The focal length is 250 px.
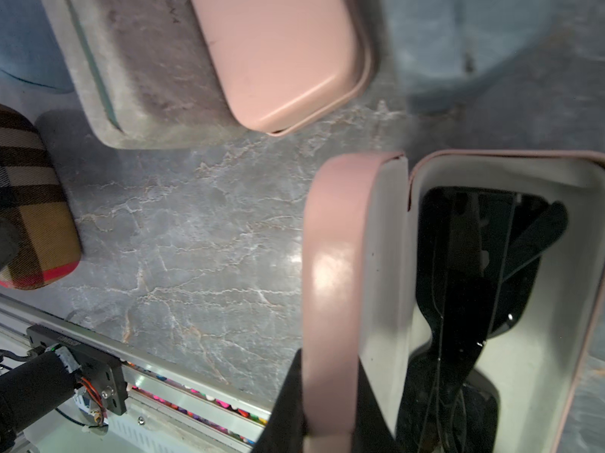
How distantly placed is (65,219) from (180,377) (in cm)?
18.2

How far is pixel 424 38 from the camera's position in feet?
0.350

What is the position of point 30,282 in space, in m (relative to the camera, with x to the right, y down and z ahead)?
(-0.238, 0.046, 0.245)

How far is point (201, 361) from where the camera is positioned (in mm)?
232

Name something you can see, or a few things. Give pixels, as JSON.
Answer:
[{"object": "plaid case", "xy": [17, 188]}]

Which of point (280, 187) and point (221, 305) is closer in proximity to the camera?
point (280, 187)

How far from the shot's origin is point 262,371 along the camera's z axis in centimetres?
20.1

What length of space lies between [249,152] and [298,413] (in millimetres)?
133

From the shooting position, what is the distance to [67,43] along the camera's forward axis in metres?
0.110

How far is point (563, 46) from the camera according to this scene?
8.7cm

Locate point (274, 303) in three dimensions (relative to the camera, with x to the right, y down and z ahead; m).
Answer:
(-0.019, 0.050, 0.180)

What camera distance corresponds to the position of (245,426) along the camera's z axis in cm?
23.0

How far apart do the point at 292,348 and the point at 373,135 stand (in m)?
0.142

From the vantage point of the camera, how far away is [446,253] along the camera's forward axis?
0.117 m

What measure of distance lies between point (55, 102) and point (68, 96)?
0.076ft

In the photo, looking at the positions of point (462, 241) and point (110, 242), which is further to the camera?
point (110, 242)

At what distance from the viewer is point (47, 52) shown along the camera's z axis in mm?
188

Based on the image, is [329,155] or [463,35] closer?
[463,35]
